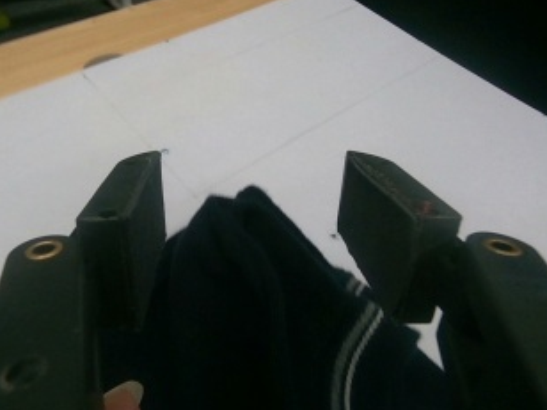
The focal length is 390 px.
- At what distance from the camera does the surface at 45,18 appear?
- 57.2 inches.
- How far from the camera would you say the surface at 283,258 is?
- 7.4 inches.
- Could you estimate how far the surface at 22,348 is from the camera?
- 2.0 inches.
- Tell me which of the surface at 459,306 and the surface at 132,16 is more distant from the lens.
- The surface at 132,16.
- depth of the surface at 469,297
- 2.7 inches.
